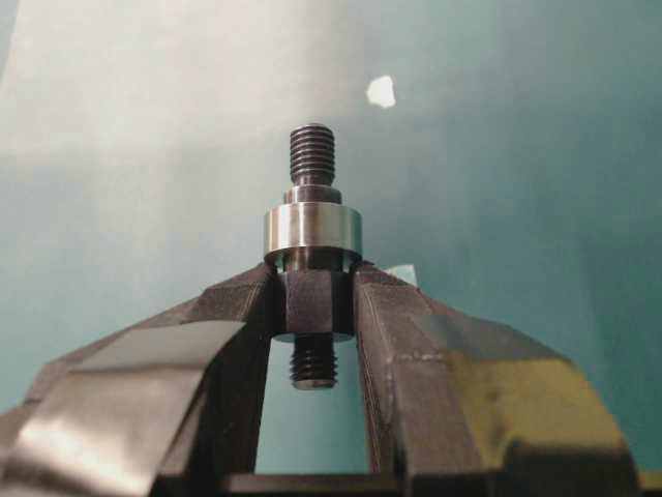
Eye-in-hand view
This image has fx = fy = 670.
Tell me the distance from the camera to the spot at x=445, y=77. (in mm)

263 mm.

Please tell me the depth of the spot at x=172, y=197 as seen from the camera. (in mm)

258 mm.

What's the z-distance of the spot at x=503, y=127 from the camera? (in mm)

250 mm.

